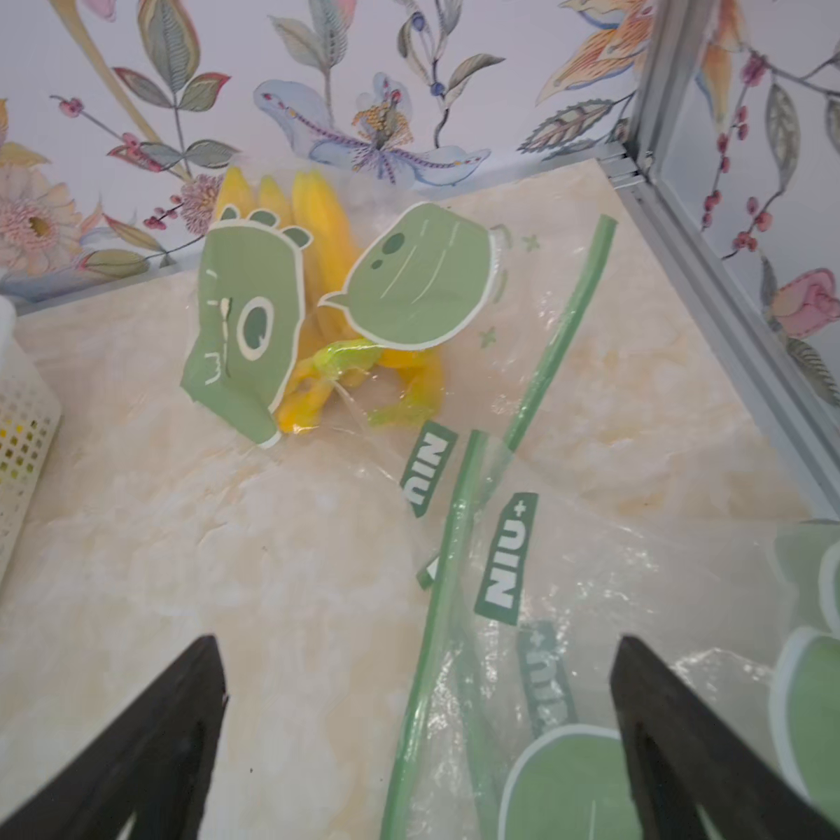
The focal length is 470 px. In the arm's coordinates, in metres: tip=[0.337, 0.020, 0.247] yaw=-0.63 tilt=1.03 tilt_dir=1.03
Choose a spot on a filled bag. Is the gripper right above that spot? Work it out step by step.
Filled bag: at (242, 327)
Where the gripper would land: (481, 703)
Error right in the image ~ -0.164 m
Error up in the image ~ 0.225 m
Image right, in the arm's axes = (cos(yaw), sin(yaw)) = (cos(-0.63), sin(-0.63)) = (0.808, -0.589)
Image up, in the arm's axes = (-sin(yaw), cos(yaw)) = (0.589, 0.808)
Move = error right * image right + error up * image up = -0.164 * (0.808, -0.589) + 0.225 * (0.589, 0.808) = (0.000, 0.278) m
Target = tip + move = (0.337, 0.020) + (0.000, 0.278) = (0.337, 0.298) m
Length of the move = sqrt(0.000**2 + 0.278**2) = 0.278 m
Lined up (within 0.02 m)? 0.278 >= 0.02, so no
